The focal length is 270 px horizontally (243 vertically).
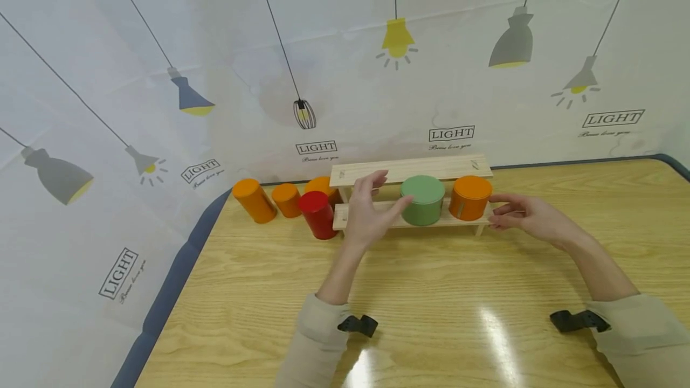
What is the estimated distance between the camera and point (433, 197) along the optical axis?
1.453ft

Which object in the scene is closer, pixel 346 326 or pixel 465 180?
pixel 346 326

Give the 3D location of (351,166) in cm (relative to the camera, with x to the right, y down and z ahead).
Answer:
(1.5, -6.5, 55.9)

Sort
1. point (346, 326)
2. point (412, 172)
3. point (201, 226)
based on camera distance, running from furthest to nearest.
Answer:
point (201, 226)
point (412, 172)
point (346, 326)

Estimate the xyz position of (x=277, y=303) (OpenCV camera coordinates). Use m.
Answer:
(-0.121, 0.220, 0.492)

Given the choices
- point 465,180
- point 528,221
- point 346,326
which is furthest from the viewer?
point 465,180

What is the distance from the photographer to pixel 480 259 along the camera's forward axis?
0.481m

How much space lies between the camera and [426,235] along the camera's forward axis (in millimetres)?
532

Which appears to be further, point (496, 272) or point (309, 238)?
point (309, 238)

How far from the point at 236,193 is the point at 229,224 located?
12.6cm

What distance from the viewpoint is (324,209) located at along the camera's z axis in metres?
0.520

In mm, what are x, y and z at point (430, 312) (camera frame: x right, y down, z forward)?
(138, 211, 433)

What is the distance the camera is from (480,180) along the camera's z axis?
45.3 centimetres

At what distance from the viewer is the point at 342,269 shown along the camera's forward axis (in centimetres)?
38.2

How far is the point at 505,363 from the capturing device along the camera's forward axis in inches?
14.65

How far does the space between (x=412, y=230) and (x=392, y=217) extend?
0.166 meters

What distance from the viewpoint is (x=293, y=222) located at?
62.3 centimetres

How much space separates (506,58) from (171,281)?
0.780 m

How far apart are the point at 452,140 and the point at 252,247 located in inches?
19.87

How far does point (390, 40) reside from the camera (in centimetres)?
44.2

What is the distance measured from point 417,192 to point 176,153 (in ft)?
1.657

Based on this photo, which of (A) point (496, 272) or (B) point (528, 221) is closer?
(B) point (528, 221)

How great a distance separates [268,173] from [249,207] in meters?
0.130
